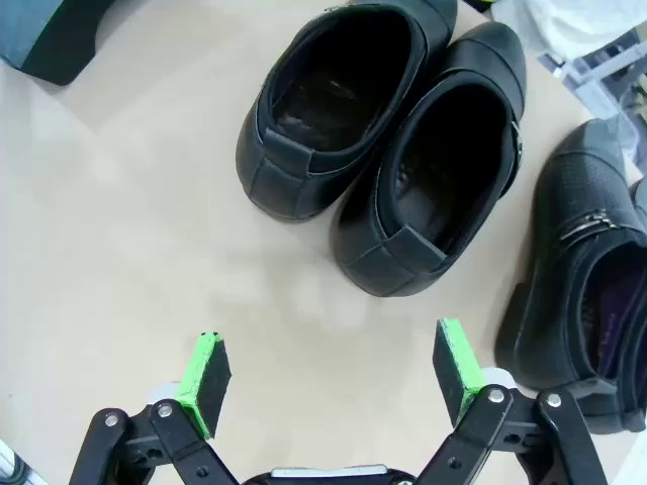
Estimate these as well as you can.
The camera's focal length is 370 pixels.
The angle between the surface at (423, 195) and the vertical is 80°.
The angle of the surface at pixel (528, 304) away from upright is 4°.
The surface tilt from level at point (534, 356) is 84°.
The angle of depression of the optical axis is 80°.
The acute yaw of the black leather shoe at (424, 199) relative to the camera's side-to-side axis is 56°.
